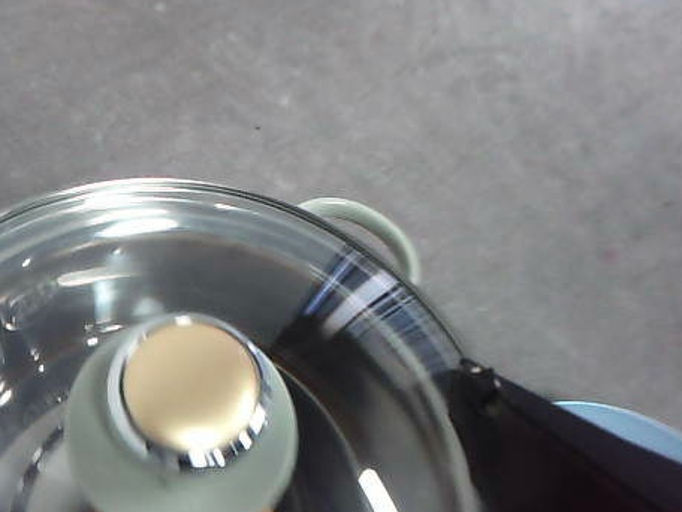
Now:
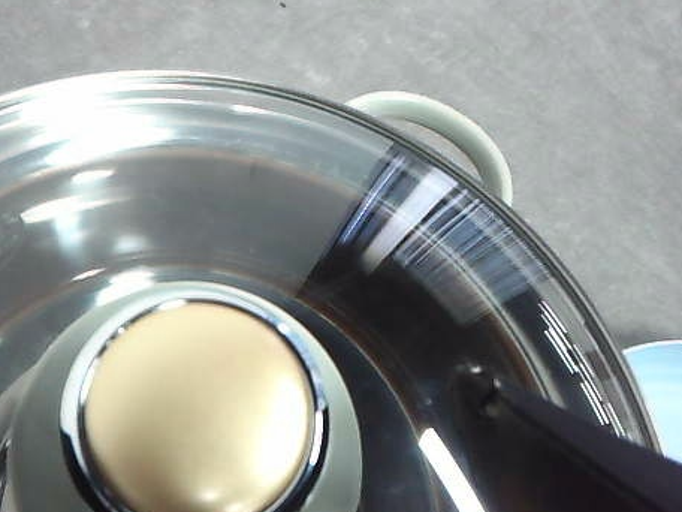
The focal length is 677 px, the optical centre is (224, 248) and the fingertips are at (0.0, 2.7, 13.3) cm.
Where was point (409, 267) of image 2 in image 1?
[344, 329]
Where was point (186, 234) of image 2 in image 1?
[180, 301]
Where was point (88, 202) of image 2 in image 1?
[107, 273]
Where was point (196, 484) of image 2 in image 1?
[189, 424]
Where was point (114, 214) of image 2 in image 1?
[125, 283]
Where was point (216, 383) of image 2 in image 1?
[204, 371]
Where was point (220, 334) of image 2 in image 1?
[208, 343]
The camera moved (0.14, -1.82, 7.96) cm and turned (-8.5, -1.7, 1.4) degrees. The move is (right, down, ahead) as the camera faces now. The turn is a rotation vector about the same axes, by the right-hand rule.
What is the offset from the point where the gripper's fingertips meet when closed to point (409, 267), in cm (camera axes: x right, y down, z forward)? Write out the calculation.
In image 1: (344, 329)
Lens distortion: small
With the camera's turn undone = (344, 329) rotated by (8.5, 1.7, -1.4) degrees = (365, 225)
Disparity in x = 365 - 409 = -44 px
Pixels from centre = 365 - 224 = 141 px
Depth = (focal length × move right - pixels from centre × move ahead) / disparity = (677 × 0.14 - 141 × 7.96) / (-44) = (94.78 - 1122.36) / (-44) = -1027.58 / (-44) = 23.4 cm
Right of the camera = (x - centre x) × depth / focal length = (409 - 224) × 23.4 / 677 = 6.4 cm
Down from the camera = (y - centre y) × depth / focal length = (267 - 248) × 23.4 / 677 = 0.7 cm
From the fingertips = (right, down, depth) - fingertips = (6.4, 0.7, 23.4) - (0.0, 2.7, 13.3) = (6.4, -2.0, 10.1) cm
Between the fingers? no
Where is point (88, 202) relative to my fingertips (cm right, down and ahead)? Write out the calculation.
In image 1: (107, 273)
Lens distortion: small
With the camera's turn undone = (107, 273) rotated by (8.5, 1.7, -1.4) degrees = (126, 175)
Disparity in x = 126 - 88 = 38 px
Pixels from centre = 126 - 224 = -98 px
Depth = (focal length × move right - pixels from centre × move ahead) / disparity = (677 × 0.14 - (-98) × 7.96) / 38 = (94.78 - (-780.08)) / 38 = 874.86 / 38 = 23.0 cm
Right of the camera = (x - centre x) × depth / focal length = (88 - 224) × 23.0 / 677 = -4.6 cm
Down from the camera = (y - centre y) × depth / focal length = (202 - 248) × 23.0 / 677 = -1.6 cm
From the fingertips = (right, down, depth) - fingertips = (-4.6, -1.6, 23.0) - (0.0, 2.7, 13.3) = (-4.6, -4.3, 9.7) cm
Between the fingers? no
